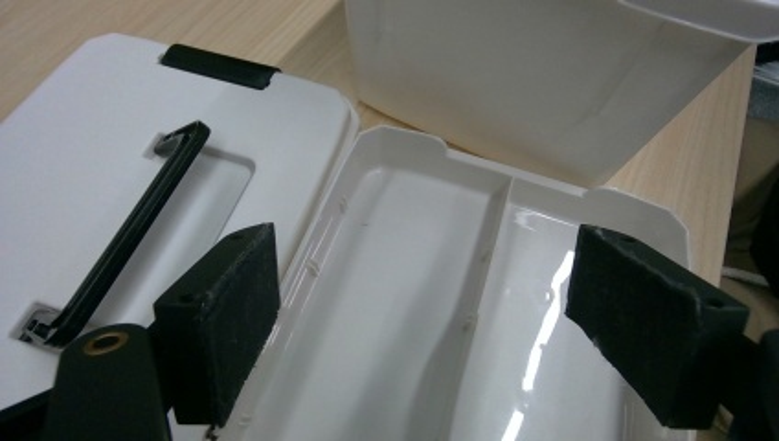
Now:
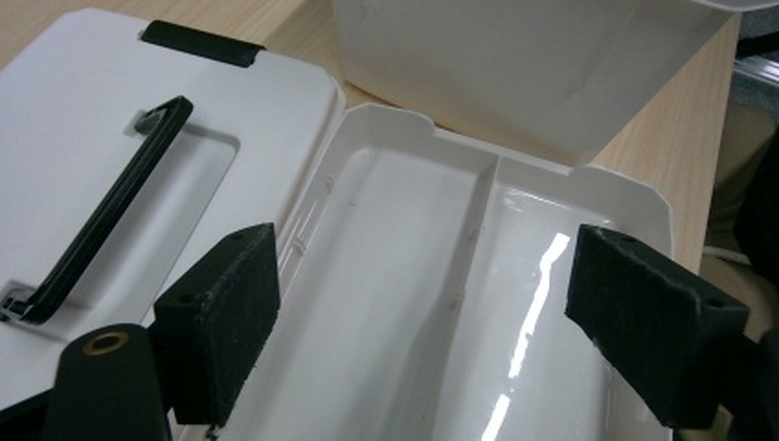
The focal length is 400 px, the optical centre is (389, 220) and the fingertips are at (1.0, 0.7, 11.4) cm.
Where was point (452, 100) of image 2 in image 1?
[466, 121]
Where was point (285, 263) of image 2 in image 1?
[299, 284]
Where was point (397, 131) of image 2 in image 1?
[410, 152]
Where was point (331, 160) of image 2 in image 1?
[345, 181]
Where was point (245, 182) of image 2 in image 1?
[260, 205]
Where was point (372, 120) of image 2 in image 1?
[385, 142]
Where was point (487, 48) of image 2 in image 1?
[501, 73]
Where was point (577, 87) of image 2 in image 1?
[593, 111]
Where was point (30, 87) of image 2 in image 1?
[55, 111]
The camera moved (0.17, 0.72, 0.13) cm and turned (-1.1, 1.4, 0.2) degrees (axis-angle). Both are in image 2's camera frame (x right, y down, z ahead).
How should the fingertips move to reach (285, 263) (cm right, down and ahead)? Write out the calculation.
Match in image 1: (299, 284)
Lens distortion: small
Corrected for the turn = (299, 284) rotated by (1.1, -1.4, -0.2) degrees = (289, 277)
Disparity in y = 277 - 263 = 14 px
Pixels from centre = 277 - 220 = 57 px
Depth = (focal length * move down - pixels from centre * move ahead) / disparity = (400 * 0.72 - 57 * 0.13) / 14 = (288 - 7.41) / 14 = 280.59 / 14 = 20.0 cm
Right of the camera = (x - centre x) * depth / focal length = (285 - 389) * 20.0 / 400 = -5.2 cm
Down from the camera = (y - centre y) * depth / focal length = (263 - 220) * 20.0 / 400 = 2.1 cm
Offset = (right, down, depth) - fingertips = (-5.2, 2.1, 20.0) - (1.0, 0.7, 11.4) = (-6.2, 1.4, 8.6) cm
Is that point where the fingertips would close? no
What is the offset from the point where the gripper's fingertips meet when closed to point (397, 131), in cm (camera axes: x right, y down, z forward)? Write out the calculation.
Match in image 1: (410, 152)
Lens distortion: small
Corrected for the turn = (410, 152) rotated by (1.1, -1.4, -0.2) degrees = (400, 144)
Disparity in y = 144 - 131 = 13 px
Pixels from centre = 144 - 220 = -76 px
Depth = (focal length * move down - pixels from centre * move ahead) / disparity = (400 * 0.72 - (-76) * 0.13) / 13 = (288 - (-9.88)) / 13 = 297.88 / 13 = 22.9 cm
Right of the camera = (x - centre x) * depth / focal length = (397 - 389) * 22.9 / 400 = 0.5 cm
Down from the camera = (y - centre y) * depth / focal length = (131 - 220) * 22.9 / 400 = -5.1 cm
Offset = (right, down, depth) - fingertips = (0.5, -5.1, 22.9) - (1.0, 0.7, 11.4) = (-0.5, -5.8, 11.5) cm
Is that point where the fingertips would close? no
